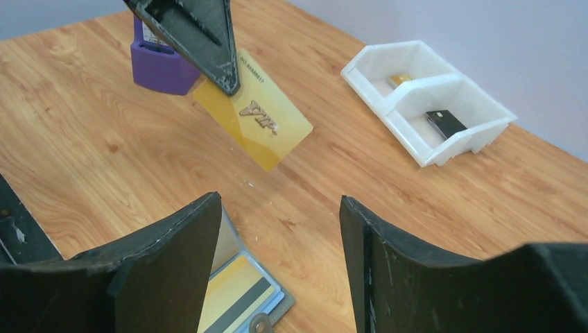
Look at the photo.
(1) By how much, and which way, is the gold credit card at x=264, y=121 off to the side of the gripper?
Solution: Left 1.5 cm
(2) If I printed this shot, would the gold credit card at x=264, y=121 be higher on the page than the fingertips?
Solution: Yes
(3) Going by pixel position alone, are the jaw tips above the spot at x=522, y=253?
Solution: Yes
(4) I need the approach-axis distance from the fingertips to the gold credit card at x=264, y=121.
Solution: 9.5 cm
